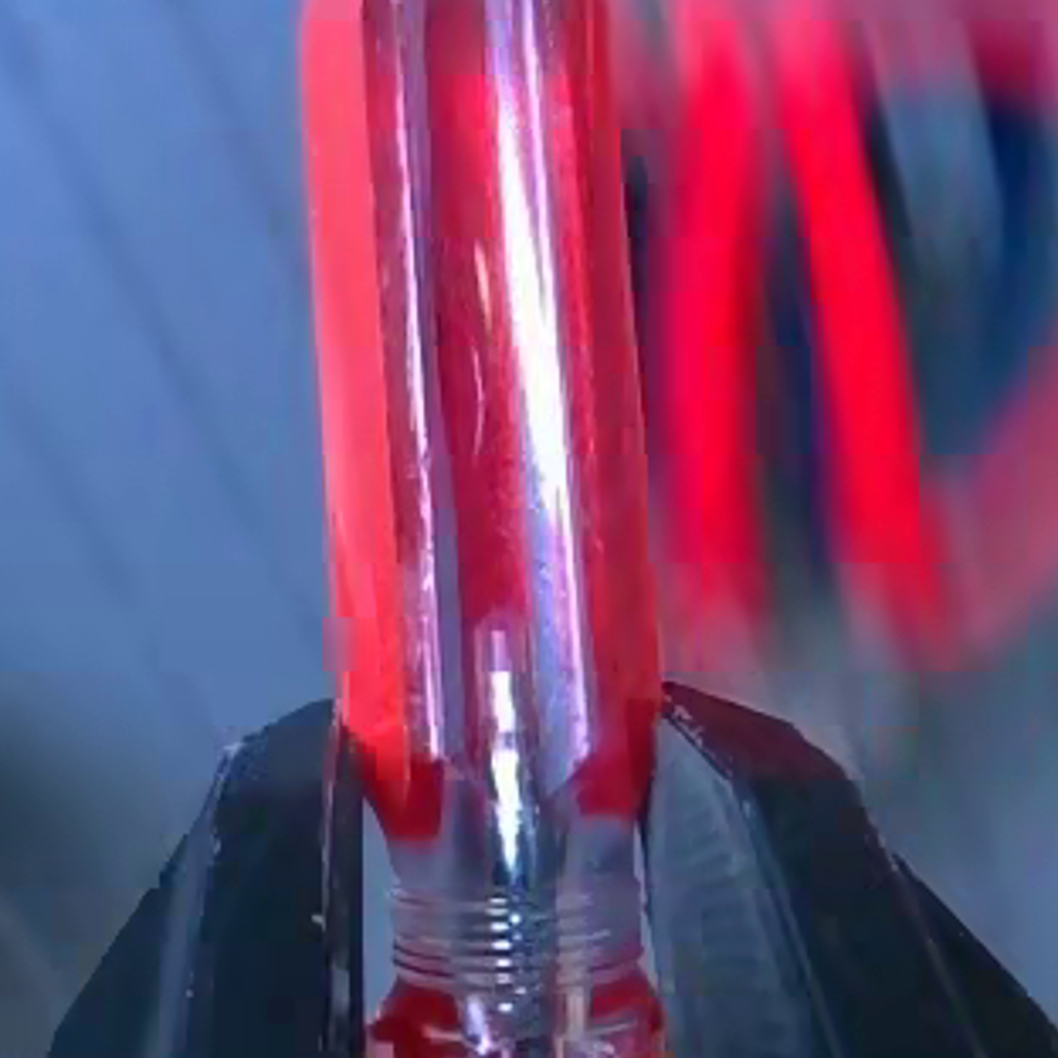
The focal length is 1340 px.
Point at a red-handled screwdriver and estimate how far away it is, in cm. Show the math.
Position in the image: (483, 452)
Edges: (341, 672), (655, 649)
Size in pixels = sqrt((655 - 341)^2 + (672 - 649)^2) = 315 px
Real size: about 2.3 cm
Depth = focal length * real size / size in pixels = 1340 * 2.3 / 315 = 9.8 cm
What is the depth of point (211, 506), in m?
0.268
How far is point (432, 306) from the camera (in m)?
0.096
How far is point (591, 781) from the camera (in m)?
0.094
